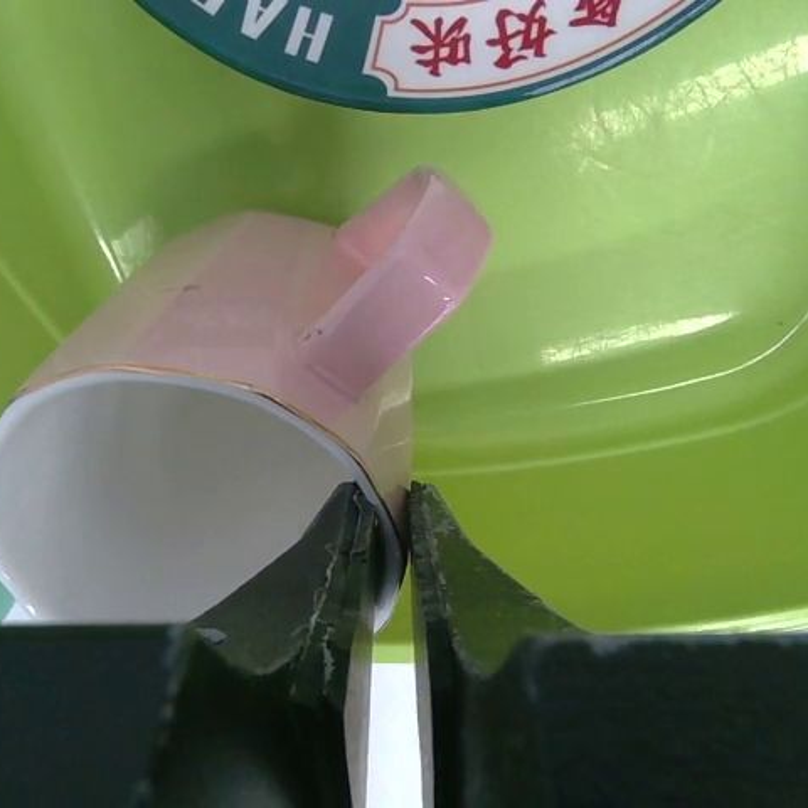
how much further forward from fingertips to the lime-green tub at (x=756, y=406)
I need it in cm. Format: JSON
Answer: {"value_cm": 6.1}
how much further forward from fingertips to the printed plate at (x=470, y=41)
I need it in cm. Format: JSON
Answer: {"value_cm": 8.1}
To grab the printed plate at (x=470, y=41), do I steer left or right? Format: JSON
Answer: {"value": "right"}
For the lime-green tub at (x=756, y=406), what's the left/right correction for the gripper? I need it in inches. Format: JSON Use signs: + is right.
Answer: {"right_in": 4.3}
